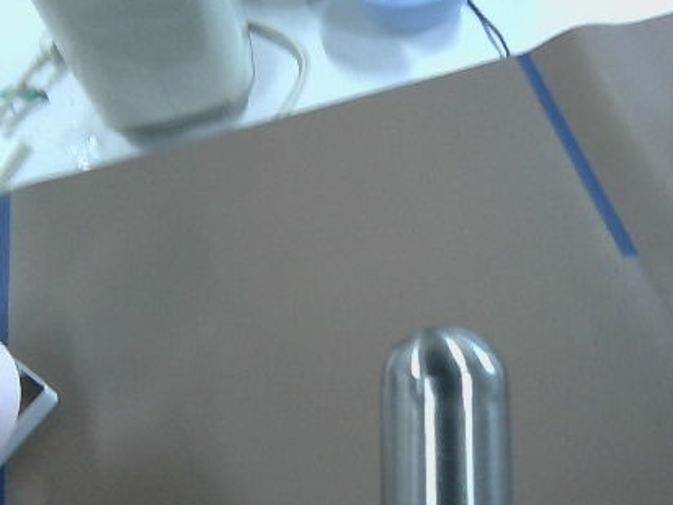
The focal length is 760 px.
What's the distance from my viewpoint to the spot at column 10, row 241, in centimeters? 59.4 cm
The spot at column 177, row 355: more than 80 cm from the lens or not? no
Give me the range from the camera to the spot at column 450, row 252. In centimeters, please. 53.8 cm
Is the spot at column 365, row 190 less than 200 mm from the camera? no
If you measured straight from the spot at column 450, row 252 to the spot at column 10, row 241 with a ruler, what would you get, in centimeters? 33.1 cm
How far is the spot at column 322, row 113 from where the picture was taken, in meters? 0.628 m
